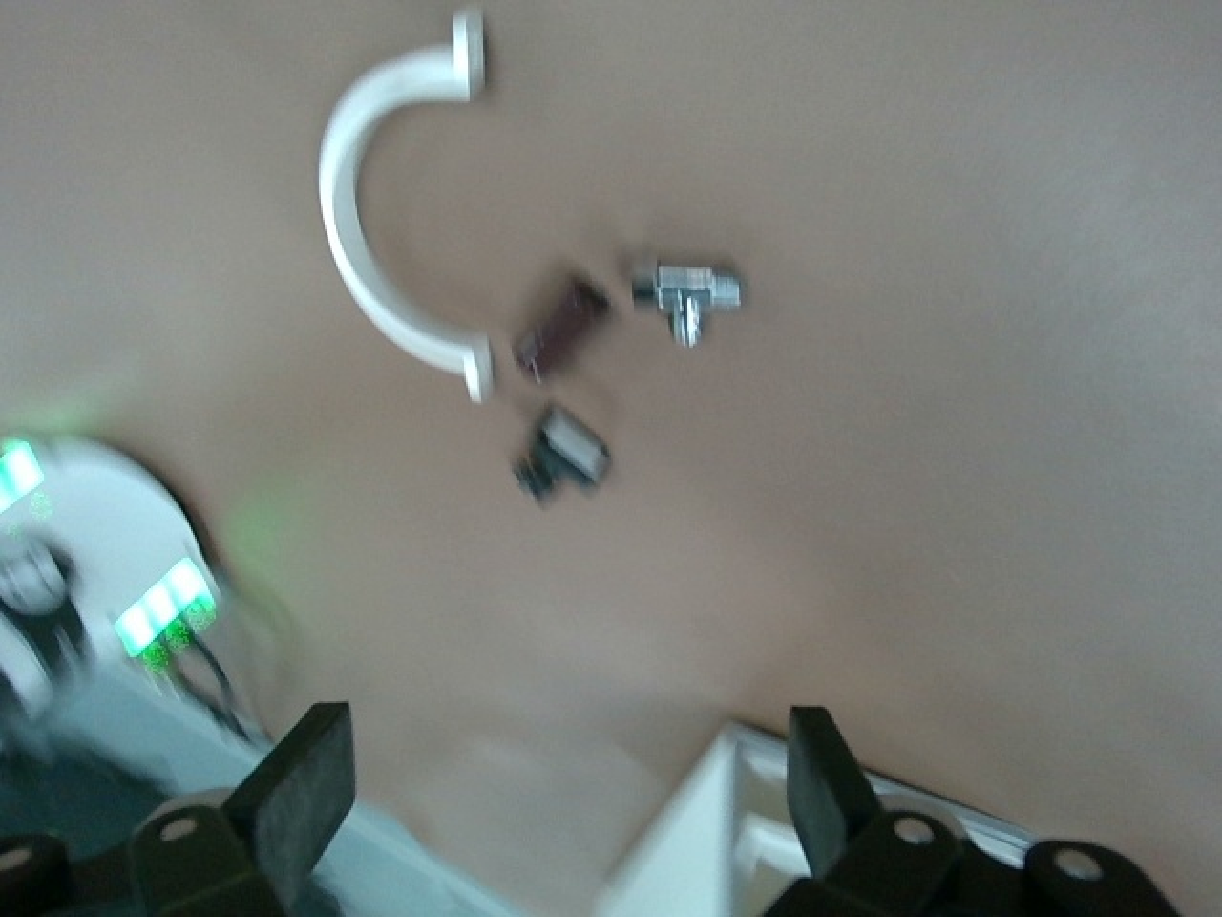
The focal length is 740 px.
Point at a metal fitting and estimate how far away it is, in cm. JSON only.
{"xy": [686, 293], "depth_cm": 40.0}
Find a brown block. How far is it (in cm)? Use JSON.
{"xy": [562, 327], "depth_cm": 41.7}
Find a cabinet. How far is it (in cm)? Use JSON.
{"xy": [736, 843], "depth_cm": 52.0}
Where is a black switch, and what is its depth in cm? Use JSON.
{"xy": [562, 453], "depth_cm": 46.3}
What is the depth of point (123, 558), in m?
0.561
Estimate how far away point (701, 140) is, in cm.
37.3
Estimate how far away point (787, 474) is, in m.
0.472
